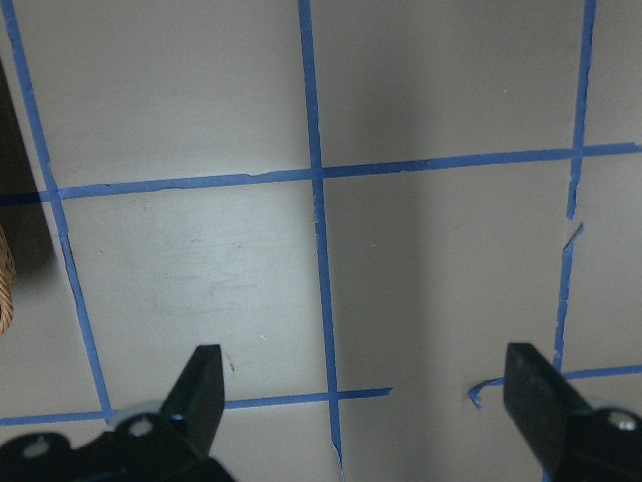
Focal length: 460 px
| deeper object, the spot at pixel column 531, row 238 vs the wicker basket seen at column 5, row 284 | The spot at pixel column 531, row 238 |
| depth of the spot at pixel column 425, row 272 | 44.6 centimeters |
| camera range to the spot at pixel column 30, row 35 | 38.6 centimeters |
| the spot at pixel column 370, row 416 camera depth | 48.3 centimeters |
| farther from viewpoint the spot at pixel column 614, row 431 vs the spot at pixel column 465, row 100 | The spot at pixel column 465, row 100 |
